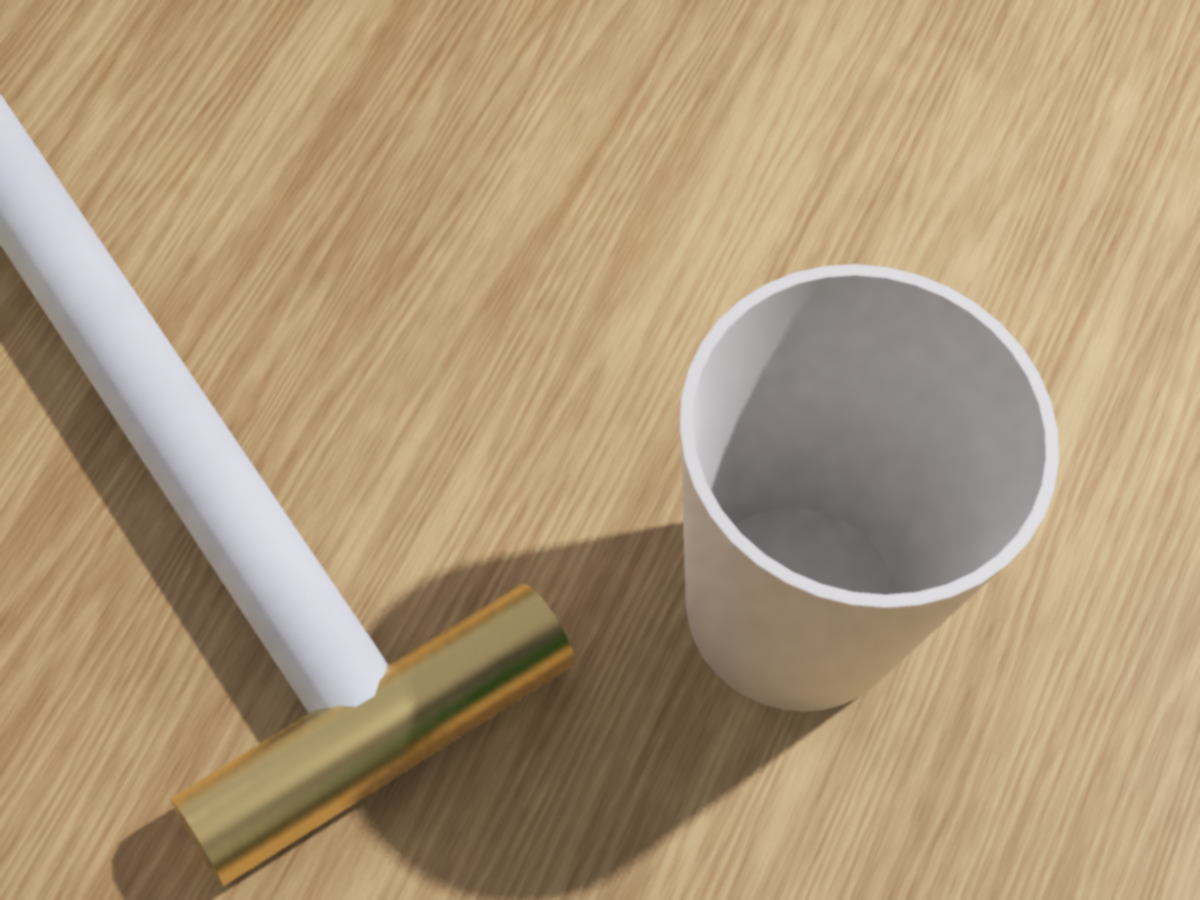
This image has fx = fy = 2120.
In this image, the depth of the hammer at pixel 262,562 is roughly 0.574m.
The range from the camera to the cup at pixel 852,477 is 0.597m.
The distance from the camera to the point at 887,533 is 0.603m.
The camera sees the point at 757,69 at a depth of 0.688m.
